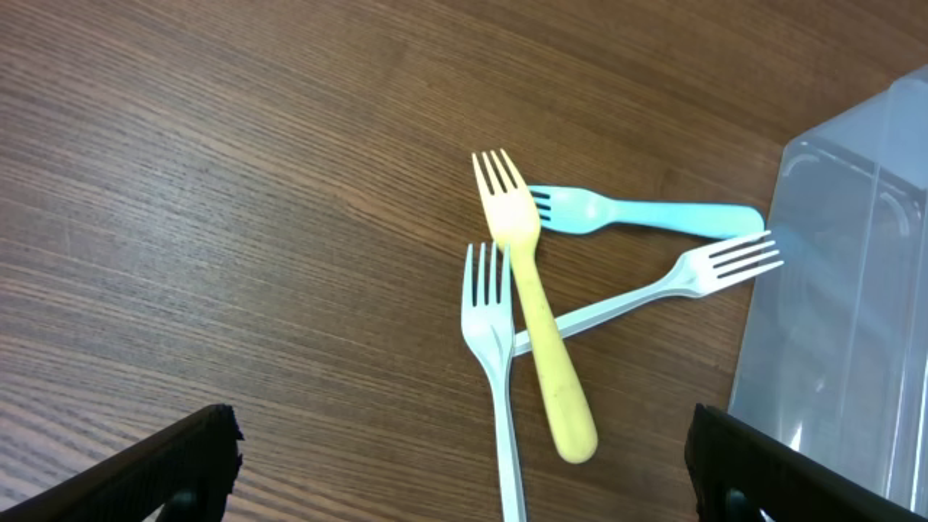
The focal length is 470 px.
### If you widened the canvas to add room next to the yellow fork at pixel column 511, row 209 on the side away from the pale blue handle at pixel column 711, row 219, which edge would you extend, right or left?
left

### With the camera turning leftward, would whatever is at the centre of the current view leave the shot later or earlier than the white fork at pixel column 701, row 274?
later

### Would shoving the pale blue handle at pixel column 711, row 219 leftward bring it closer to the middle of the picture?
yes

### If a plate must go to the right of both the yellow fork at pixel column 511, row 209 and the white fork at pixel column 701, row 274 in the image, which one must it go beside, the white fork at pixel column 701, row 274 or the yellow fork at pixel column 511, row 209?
the white fork

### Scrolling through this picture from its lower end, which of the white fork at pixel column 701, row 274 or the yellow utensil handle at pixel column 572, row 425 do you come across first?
the yellow utensil handle

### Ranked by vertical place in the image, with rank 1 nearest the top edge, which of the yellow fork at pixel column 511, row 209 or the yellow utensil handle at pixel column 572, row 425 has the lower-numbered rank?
the yellow fork

